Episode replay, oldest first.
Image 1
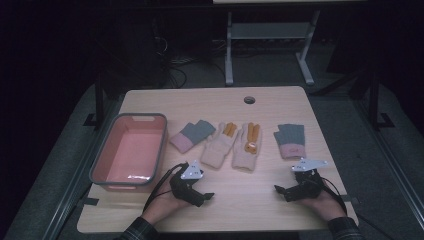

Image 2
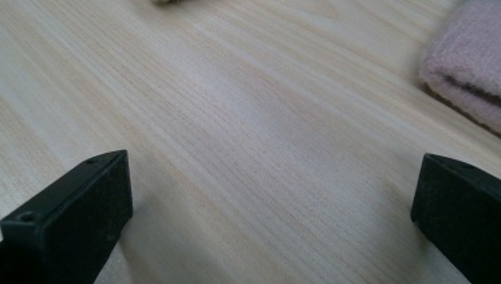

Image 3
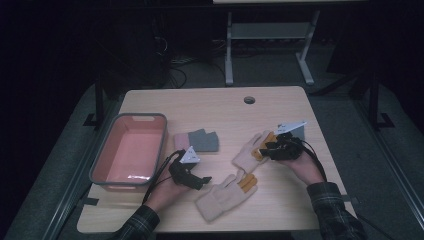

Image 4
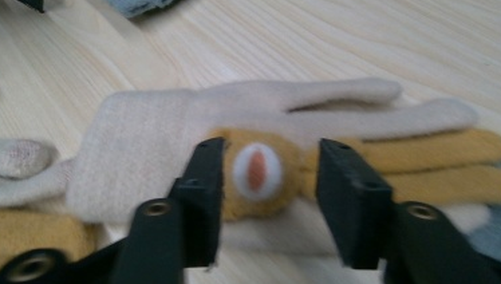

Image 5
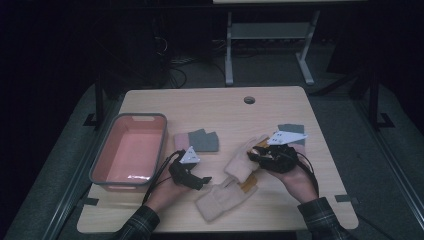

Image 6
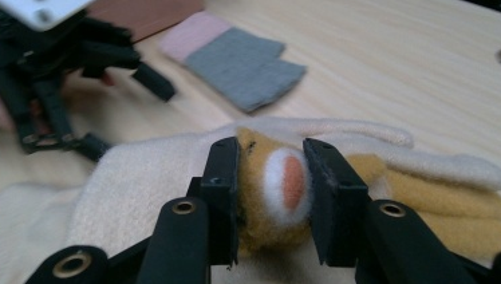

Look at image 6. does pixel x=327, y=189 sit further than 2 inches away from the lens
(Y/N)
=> Y.
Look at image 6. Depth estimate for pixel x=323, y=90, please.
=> 11.2 inches.
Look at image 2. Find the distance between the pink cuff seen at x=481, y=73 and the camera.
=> 4.1 inches.
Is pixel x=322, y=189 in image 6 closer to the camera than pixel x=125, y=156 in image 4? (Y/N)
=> Y.
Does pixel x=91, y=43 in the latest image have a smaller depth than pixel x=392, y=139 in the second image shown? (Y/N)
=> N.
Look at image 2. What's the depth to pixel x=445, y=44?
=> 4.5 inches.
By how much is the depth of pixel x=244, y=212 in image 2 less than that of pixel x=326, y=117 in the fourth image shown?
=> 1.6 inches.
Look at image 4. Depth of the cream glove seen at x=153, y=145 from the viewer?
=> 5.4 inches.
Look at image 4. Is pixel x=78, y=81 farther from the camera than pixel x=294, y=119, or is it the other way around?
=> Pixel x=78, y=81.
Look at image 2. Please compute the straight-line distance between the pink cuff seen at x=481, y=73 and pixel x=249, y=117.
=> 3.3 inches.
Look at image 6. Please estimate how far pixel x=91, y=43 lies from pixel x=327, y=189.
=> 9.0 inches.
